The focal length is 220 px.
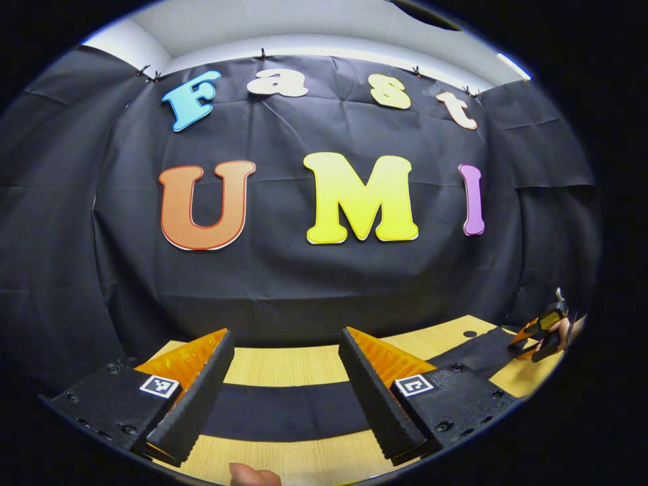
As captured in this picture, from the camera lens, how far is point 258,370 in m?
0.402

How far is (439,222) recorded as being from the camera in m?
0.607

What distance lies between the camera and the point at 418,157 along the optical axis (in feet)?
2.000

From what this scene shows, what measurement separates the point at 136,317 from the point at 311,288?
55.3 cm

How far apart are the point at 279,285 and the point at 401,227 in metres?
0.371

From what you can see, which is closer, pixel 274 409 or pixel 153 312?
pixel 274 409

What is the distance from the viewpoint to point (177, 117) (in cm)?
48.0

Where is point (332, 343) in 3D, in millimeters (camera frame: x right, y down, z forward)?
(33, 316, 545)

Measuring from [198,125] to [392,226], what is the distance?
67.8 centimetres

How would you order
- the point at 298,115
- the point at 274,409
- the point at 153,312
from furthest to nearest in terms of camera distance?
1. the point at 298,115
2. the point at 153,312
3. the point at 274,409

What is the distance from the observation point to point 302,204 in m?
0.530

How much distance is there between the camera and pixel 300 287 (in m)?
0.521

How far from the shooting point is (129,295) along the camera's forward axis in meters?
0.428

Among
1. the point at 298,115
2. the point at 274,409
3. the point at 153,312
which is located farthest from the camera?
the point at 298,115

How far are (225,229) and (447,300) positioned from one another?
2.371 feet

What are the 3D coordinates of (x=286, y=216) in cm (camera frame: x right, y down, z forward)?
(-9.1, -7.5, 52.2)

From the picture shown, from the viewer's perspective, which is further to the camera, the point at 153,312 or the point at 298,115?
the point at 298,115

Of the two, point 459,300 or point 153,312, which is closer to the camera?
point 153,312

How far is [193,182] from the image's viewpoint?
48.3 centimetres

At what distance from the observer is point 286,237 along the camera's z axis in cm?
51.8

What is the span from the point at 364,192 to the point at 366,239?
143mm

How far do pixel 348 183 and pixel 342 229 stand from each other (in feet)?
0.464

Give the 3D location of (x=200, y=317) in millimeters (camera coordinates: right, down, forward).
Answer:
(-320, 228, 472)
